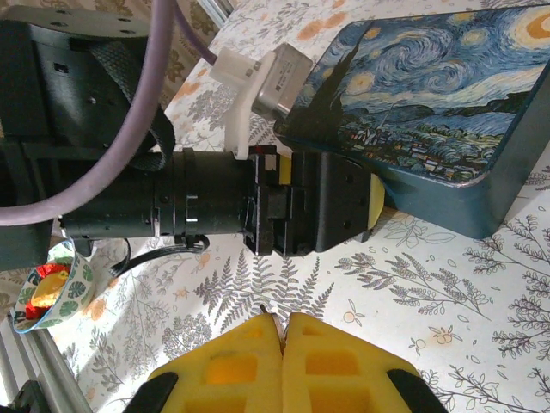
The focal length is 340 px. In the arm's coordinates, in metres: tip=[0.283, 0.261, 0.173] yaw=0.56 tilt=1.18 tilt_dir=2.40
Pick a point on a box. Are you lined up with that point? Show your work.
Box: at (430, 103)
Where the gripper would land, going straight down: (425, 400)
Offset right in the picture ≈ 0.064 m
Offset up in the picture ≈ 0.146 m
Picture right, in the arm's axes = (cos(yaw), sin(yaw)) = (cos(0.56), sin(0.56)) = (0.847, 0.531)
Picture up, in the arm's axes = (-sin(yaw), cos(yaw)) = (-0.531, 0.847)
Move = offset right * picture right + offset up * picture up = 0.064 * (0.847, 0.531) + 0.146 * (-0.531, 0.847) = (-0.023, 0.158) m
New position = tip + move = (0.283, 0.261) + (-0.023, 0.158) = (0.260, 0.419) m
Length of the move = sqrt((-0.023)^2 + 0.158^2) = 0.160 m
Lined up (within 0.02 m)? 0.160 >= 0.02, so no
